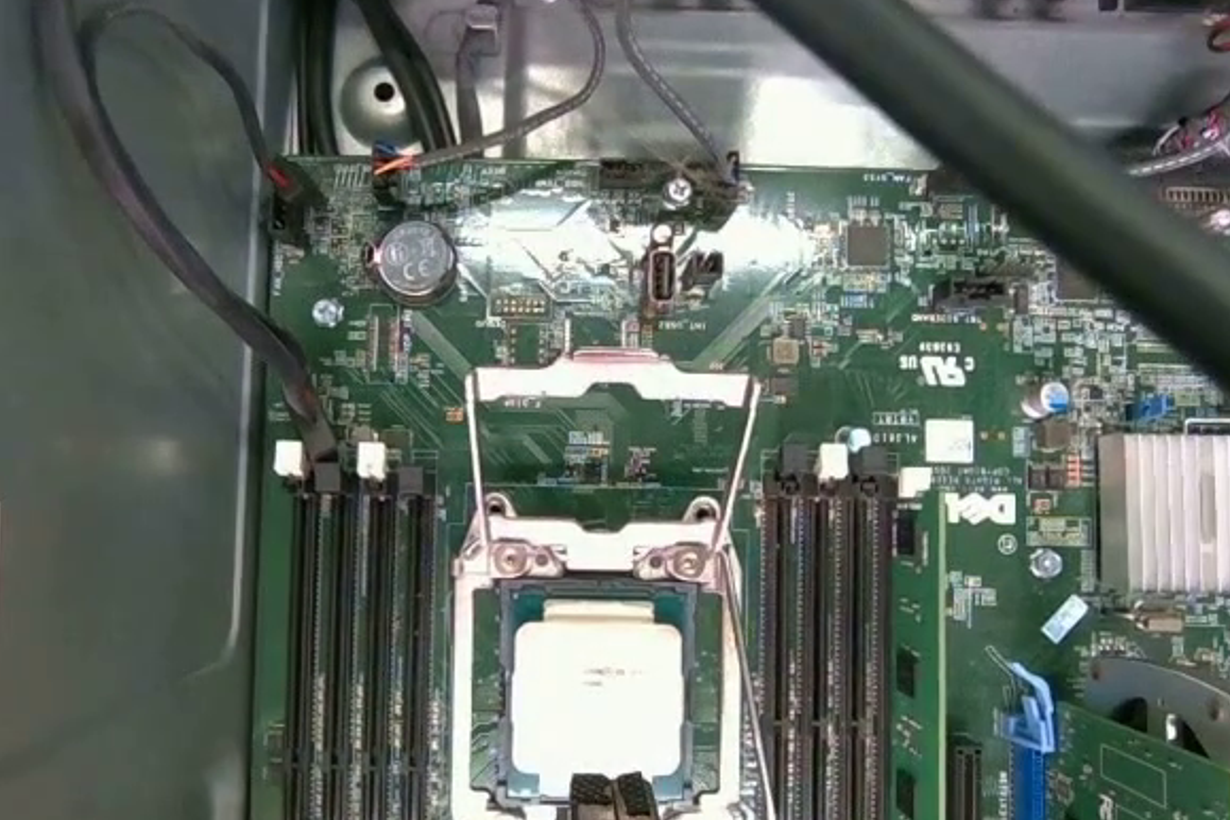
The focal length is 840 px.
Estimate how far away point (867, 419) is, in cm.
22.7
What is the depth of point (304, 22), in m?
0.245
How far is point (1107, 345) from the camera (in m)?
0.228
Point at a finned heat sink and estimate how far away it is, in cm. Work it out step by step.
Position in the image: (1177, 508)
Edges: (1175, 434), (1175, 591)
Apparent span = 591 − 434 = 157 px
Actual span ≈ 4.1 cm
Depth = focal length × actual span / apparent span = 840 × 4.1 / 157 = 21.9 cm
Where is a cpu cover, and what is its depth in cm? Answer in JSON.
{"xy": [617, 374], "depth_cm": 17.0}
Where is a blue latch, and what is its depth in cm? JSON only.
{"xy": [1020, 719], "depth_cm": 21.7}
